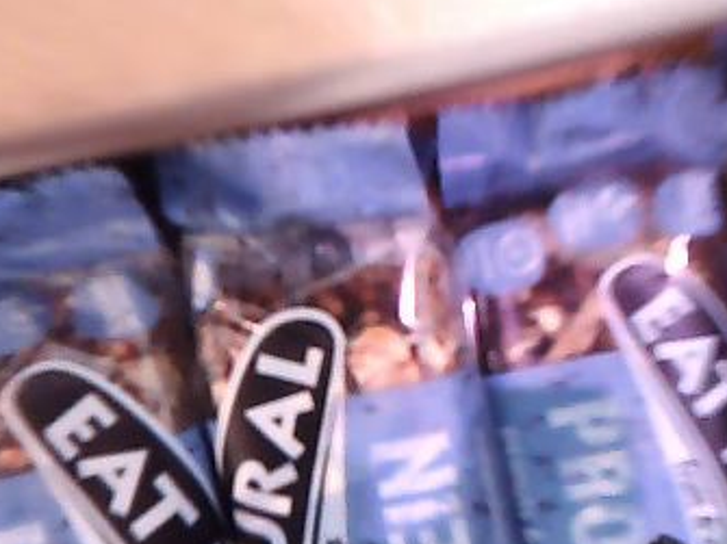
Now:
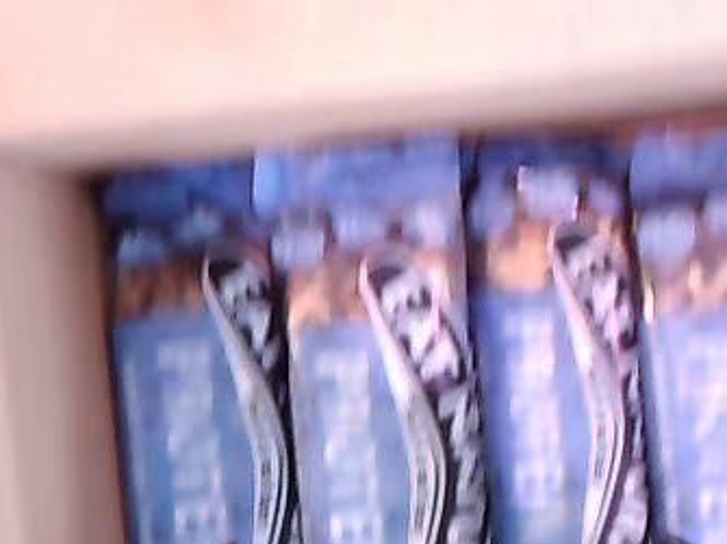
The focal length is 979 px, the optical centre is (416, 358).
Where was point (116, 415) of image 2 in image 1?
out of view
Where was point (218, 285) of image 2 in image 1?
out of view
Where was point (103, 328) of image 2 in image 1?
out of view
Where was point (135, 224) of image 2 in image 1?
out of view
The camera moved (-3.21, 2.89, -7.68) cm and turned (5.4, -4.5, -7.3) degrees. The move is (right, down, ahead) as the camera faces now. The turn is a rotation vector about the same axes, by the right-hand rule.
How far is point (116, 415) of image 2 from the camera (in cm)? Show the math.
Match in image 1: out of view, so can't triangulate
Depth ≈ 21.4 cm
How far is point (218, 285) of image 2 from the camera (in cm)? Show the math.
Match in image 1: out of view, so can't triangulate
Depth ≈ 21.2 cm
